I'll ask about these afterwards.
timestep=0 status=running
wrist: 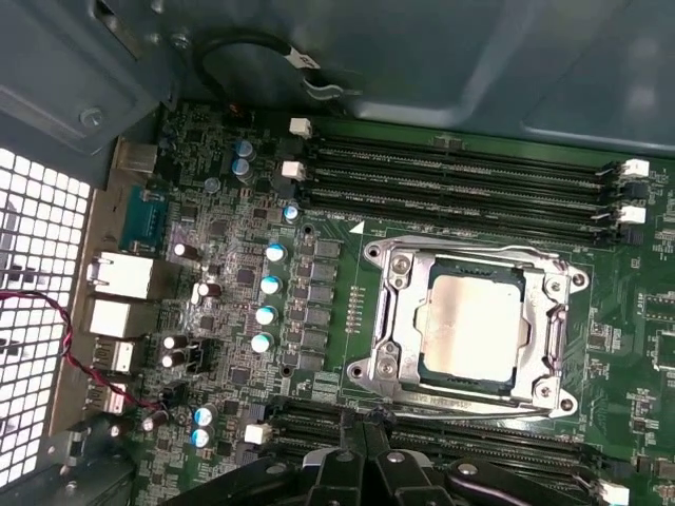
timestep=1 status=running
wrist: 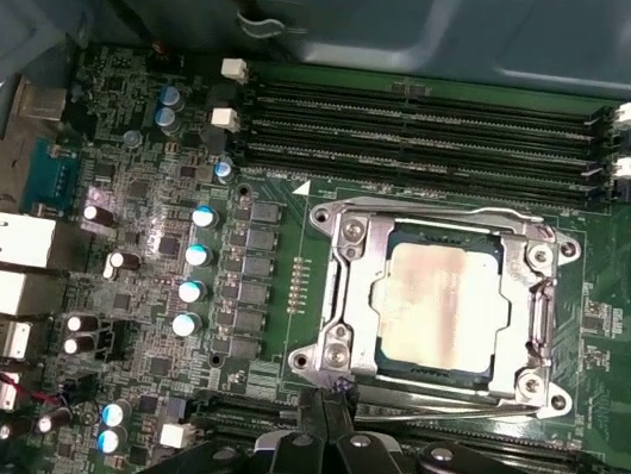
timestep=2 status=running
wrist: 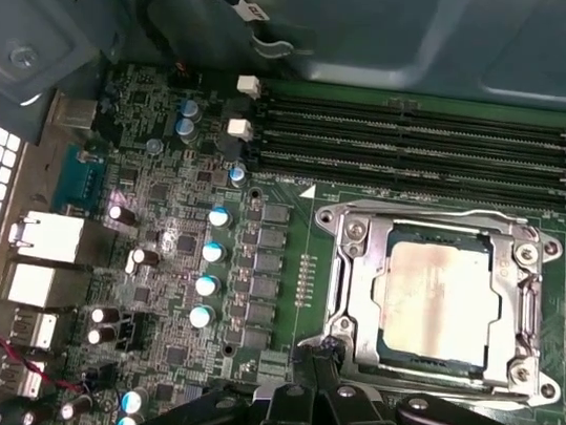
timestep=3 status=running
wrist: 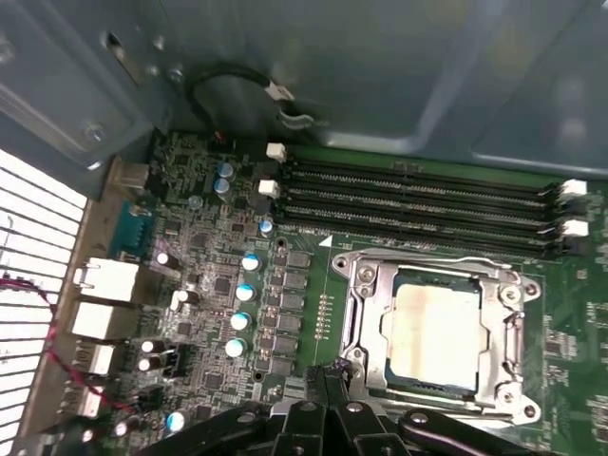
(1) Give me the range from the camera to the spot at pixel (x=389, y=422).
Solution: 10.2 cm.
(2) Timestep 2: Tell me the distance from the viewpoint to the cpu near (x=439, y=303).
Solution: 16.4 cm.
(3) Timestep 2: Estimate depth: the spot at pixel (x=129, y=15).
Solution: 15.8 cm.
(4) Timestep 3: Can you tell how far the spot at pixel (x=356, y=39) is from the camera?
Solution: 13.6 cm.
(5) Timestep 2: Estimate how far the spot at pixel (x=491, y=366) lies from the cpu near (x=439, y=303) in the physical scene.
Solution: 3.0 cm.
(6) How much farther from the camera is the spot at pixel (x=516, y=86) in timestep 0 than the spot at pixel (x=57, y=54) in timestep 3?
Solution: 5.0 cm.
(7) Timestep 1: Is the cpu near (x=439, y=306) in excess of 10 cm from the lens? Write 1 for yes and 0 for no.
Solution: 1
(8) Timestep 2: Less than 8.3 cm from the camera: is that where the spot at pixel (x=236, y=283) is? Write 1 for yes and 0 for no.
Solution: 0
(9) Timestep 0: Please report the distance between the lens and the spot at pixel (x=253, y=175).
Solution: 20.4 cm.
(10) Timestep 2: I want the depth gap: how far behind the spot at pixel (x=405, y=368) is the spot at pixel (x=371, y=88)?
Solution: 3.2 cm.
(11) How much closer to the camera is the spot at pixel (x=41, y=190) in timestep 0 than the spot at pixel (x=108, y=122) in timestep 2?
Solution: 3.9 cm.
